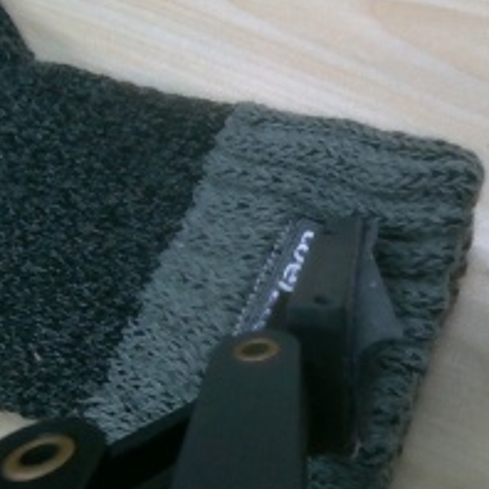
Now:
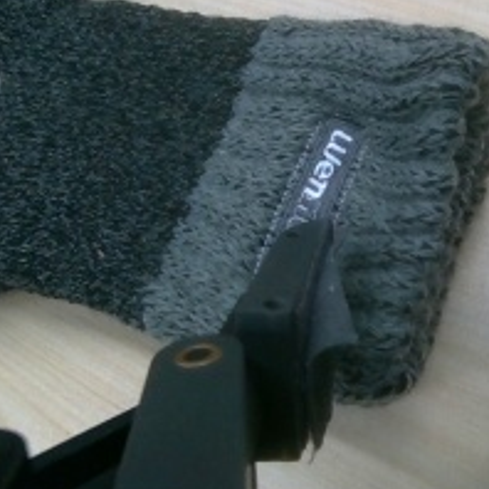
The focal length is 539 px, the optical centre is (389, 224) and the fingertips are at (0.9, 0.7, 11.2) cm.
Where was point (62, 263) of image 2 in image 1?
out of view
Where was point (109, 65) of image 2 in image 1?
[53, 139]
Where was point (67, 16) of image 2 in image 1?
[5, 79]
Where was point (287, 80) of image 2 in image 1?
[257, 177]
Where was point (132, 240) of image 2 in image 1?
[74, 342]
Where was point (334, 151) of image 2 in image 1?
[304, 253]
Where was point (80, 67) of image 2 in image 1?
[18, 140]
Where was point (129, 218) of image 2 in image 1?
[71, 315]
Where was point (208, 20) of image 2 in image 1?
[166, 99]
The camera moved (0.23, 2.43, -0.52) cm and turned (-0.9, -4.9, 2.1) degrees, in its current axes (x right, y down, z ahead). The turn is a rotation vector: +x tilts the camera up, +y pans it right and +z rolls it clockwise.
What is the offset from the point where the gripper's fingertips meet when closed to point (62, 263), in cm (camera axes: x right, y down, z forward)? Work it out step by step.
Match in image 1: out of view, so can't triangulate
Depth by eye ≈ 13.5 cm
Right of the camera = (x − centre x) × depth / focal length = (62 − 389) × 13.5 / 539 = -8.2 cm
Down from the camera = (y − centre y) × depth / focal length = (263 − 224) × 13.5 / 539 = 1.0 cm
Offset = (right, down, depth) − fingertips = (-8.2, 1.0, 13.5) − (0.9, 0.7, 11.2) = (-9.1, 0.3, 2.3) cm
Between the fingers? no
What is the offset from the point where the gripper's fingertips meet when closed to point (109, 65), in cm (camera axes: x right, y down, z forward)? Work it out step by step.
Match in image 1: (53, 139)
Lens distortion: small
Without the rotation = (53, 139) rotated by (0.9, 4.9, -2.1) degrees = (110, 146)
Shift in y = 146 − 65 = 81 px
Pixels from centre = 146 − 224 = -78 px
Depth = (focal length × move down − pixels from centre × move ahead) / shift = (539 × 2.43 − (-78) × (-0.52)) / 81 = (1309.77 − 40.56) / 81 = 1269.21 / 81 = 15.7 cm
Right of the camera = (x − centre x) × depth / focal length = (109 − 389) × 15.7 / 539 = -8.2 cm
Down from the camera = (y − centre y) × depth / focal length = (65 − 224) × 15.7 / 539 = -4.6 cm
Offset = (right, down, depth) − fingertips = (-8.2, -4.6, 15.7) − (0.9, 0.7, 11.2) = (-9.1, -5.3, 4.5) cm
Between the fingers? no
